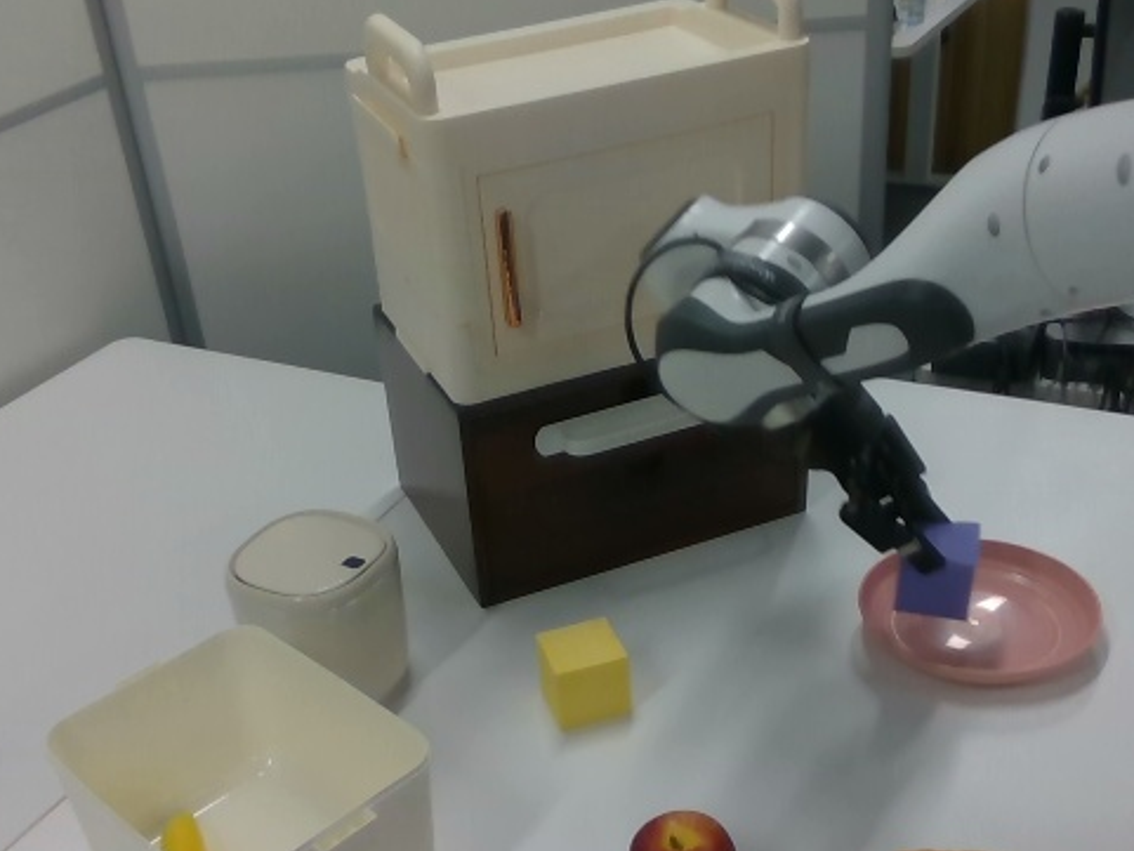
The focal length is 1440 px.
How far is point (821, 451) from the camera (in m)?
1.130
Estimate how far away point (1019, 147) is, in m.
0.805
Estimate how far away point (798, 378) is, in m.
0.931
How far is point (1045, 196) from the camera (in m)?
0.772
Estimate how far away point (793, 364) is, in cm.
92.1
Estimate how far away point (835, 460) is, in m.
1.130
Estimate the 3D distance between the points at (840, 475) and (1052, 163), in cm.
39.8
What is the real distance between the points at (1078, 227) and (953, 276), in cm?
8.2
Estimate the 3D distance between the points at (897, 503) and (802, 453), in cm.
8.5
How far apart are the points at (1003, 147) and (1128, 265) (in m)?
0.115
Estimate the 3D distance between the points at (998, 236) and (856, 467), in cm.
35.1
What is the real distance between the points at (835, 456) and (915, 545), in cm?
10.3
